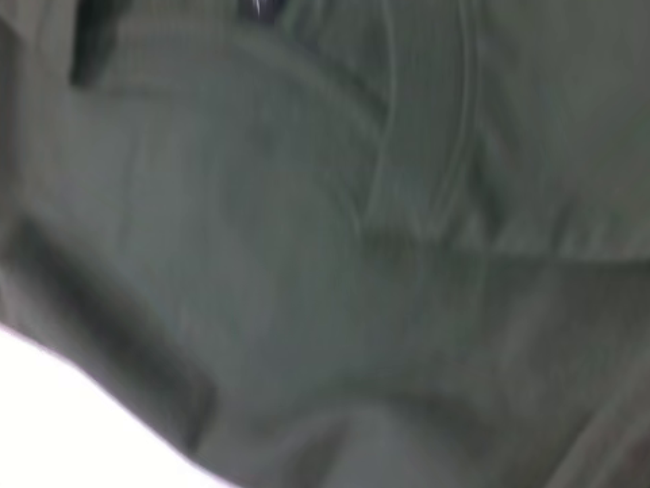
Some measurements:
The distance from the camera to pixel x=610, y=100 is 0.235 meters.
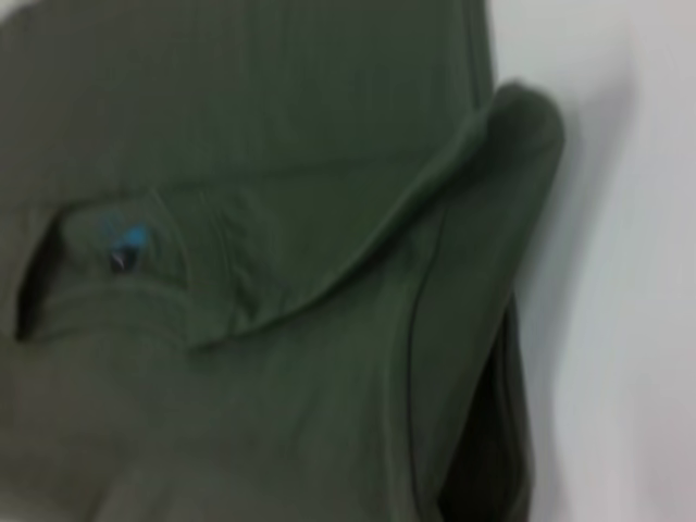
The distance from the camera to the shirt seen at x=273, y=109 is 0.363 meters.
